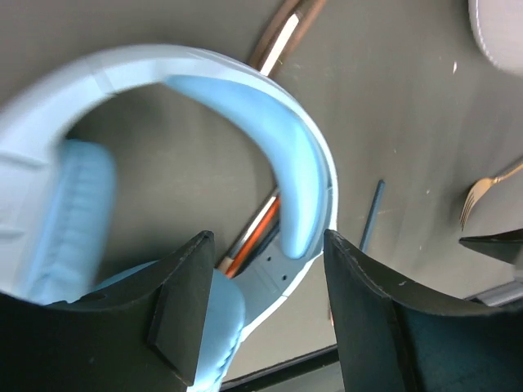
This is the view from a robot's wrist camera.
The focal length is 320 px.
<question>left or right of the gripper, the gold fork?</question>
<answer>right</answer>
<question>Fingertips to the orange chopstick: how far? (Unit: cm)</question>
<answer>9.6 cm</answer>
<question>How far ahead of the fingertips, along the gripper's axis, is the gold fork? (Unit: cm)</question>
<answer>12.5 cm</answer>
